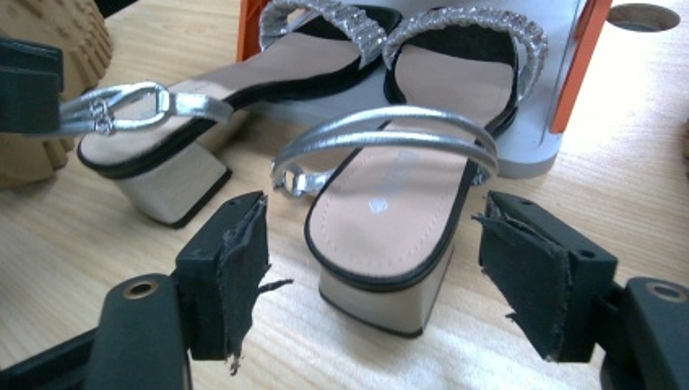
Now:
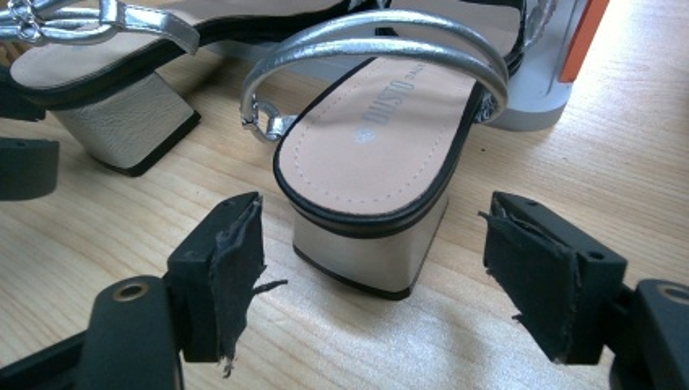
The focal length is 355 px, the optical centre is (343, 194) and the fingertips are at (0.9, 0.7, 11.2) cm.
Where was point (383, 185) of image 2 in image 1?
[395, 249]
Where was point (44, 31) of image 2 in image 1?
[115, 124]
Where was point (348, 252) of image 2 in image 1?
[368, 302]
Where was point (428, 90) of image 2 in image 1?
[430, 159]
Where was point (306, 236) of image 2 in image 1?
[332, 286]
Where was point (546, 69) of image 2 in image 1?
[539, 119]
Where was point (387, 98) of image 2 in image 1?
[396, 168]
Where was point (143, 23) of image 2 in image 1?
[190, 108]
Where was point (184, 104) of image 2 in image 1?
[219, 164]
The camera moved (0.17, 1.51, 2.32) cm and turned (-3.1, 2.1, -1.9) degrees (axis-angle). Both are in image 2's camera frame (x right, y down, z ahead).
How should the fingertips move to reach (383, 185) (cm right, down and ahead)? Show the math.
In image 1: (395, 249)
Lens distortion: small
With the camera's turn undone = (395, 249) rotated by (3.1, -2.1, 1.9) degrees = (380, 231)
Shift in y = 231 - 185 = 46 px
Pixels from centre = 231 - 194 = 37 px
Depth = (focal length * move down - pixels from centre * move ahead) / shift = (355 * 1.51 - 37 * 2.32) / 46 = (536.05 - 85.84) / 46 = 450.21 / 46 = 9.8 cm
Right of the camera = (x - centre x) * depth / focal length = (383 - 343) * 9.8 / 355 = 1.1 cm
Down from the camera = (y - centre y) * depth / focal length = (185 - 194) * 9.8 / 355 = -0.2 cm
From the fingertips = (right, down, depth) - fingertips = (1.1, -0.2, 9.8) - (0.9, 0.7, 11.2) = (0.2, -0.9, -1.4) cm
Between the fingers? maybe
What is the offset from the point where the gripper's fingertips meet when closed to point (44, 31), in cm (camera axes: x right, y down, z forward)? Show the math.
In image 1: (115, 124)
Lens distortion: small
With the camera's turn undone = (115, 124) rotated by (3.1, -2.1, 1.9) degrees = (96, 94)
Shift in y = 94 - 31 = 63 px
Pixels from centre = 94 - 194 = -100 px
Depth = (focal length * move down - pixels from centre * move ahead) / shift = (355 * 1.51 - (-100) * 2.32) / 63 = (536.05 - (-232)) / 63 = 768.05 / 63 = 12.2 cm
Right of the camera = (x - centre x) * depth / focal length = (44 - 343) * 12.2 / 355 = -10.3 cm
Down from the camera = (y - centre y) * depth / focal length = (31 - 194) * 12.2 / 355 = -5.6 cm
From the fingertips = (right, down, depth) - fingertips = (-10.3, -5.6, 12.2) - (0.9, 0.7, 11.2) = (-11.2, -6.3, 1.0) cm
Between the fingers? no
